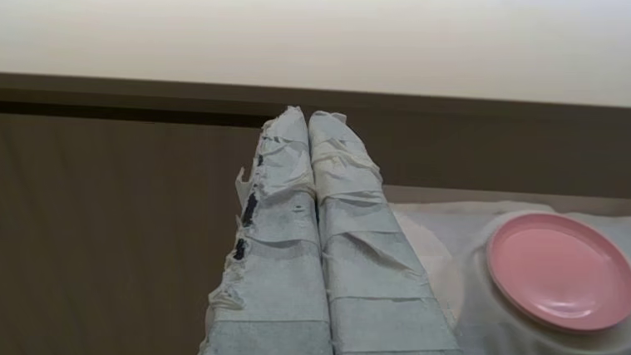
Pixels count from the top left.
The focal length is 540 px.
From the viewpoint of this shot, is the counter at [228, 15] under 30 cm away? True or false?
False
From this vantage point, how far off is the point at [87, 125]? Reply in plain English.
About 42.7 cm.
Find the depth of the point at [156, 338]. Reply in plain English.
65.4 cm or so.
